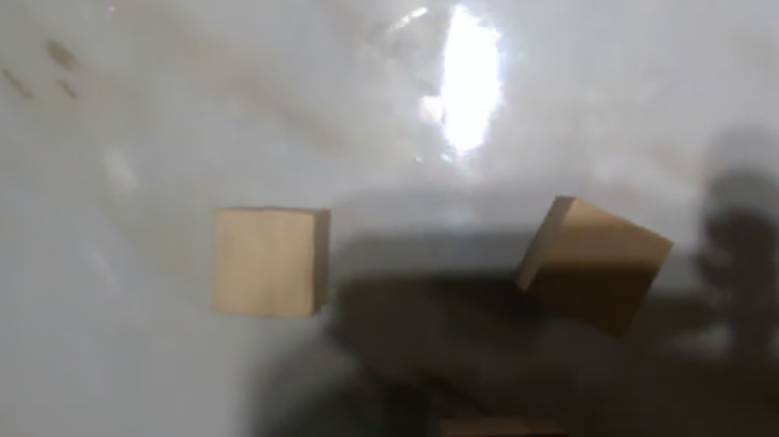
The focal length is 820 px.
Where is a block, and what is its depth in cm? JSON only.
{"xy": [594, 260], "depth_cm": 22.4}
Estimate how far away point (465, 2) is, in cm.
24.7
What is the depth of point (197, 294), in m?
0.264
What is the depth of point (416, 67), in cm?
25.0
